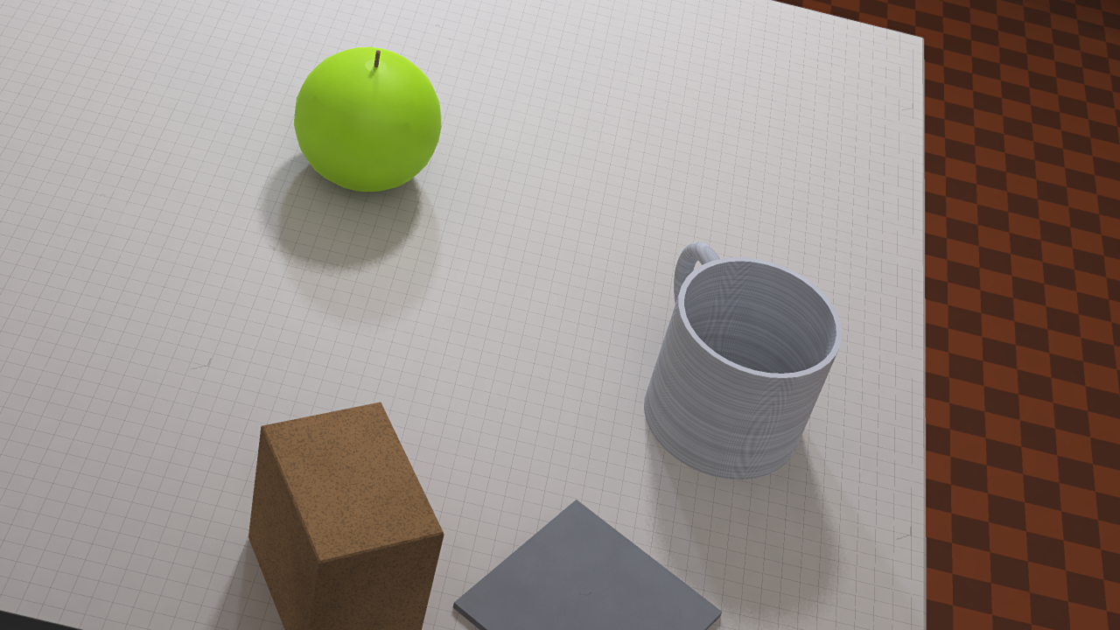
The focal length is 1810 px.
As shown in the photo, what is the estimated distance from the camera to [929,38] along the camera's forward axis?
7.893 feet

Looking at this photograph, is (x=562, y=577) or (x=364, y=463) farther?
(x=562, y=577)

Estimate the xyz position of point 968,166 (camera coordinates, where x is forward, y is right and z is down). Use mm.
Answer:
(2221, 501, -182)

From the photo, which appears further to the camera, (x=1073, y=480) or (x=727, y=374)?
(x=1073, y=480)

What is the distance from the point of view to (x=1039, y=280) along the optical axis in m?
2.092

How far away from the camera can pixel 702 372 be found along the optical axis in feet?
2.958

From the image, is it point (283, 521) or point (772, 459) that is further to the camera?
point (772, 459)

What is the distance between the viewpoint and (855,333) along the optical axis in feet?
3.412

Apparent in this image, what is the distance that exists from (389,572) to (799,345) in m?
0.287

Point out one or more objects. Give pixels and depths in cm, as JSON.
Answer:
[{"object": "box", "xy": [343, 523], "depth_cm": 77.0}, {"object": "tile", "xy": [583, 584], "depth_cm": 87.0}]

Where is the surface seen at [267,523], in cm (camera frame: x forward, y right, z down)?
(82.0, -13.2, 9.4)

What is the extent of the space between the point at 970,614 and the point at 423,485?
95.9cm

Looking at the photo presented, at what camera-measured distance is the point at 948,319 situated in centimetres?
201.3

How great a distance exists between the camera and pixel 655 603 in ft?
2.856

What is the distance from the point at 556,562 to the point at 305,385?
163mm

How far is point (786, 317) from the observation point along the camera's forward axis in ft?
3.159

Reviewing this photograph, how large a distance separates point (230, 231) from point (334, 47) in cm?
18.5

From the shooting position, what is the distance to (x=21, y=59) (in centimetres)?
107.0
